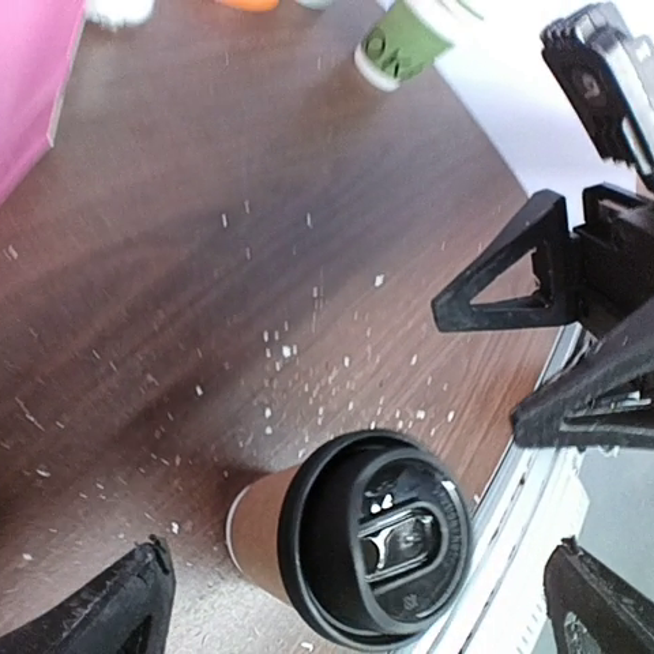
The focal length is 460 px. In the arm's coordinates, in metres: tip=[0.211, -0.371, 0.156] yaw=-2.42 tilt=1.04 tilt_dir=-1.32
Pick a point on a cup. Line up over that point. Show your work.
Cup: pixel (356, 534)
Where the gripper would land: (183, 547)
Error right in the picture ≈ 0.025 m
Error up in the picture ≈ 0.010 m
Picture right, in the arm's axes = (cos(yaw), sin(yaw)) = (cos(-2.42), sin(-2.42)) = (-0.751, -0.661)
Picture up, in the arm's axes = (-sin(yaw), cos(yaw)) = (0.661, -0.751)
Move = error right × picture right + error up × picture up = 0.025 × (-0.751, -0.661) + 0.010 × (0.661, -0.751) = (-0.012, -0.024) m
Target = tip + move = (0.211, -0.371) + (-0.012, -0.024) = (0.199, -0.395) m
Distance to move = √((-0.012)² + (-0.024)²) = 0.027 m
Lined up already (within 0.02 m)? 0.027 ≥ 0.02, so no
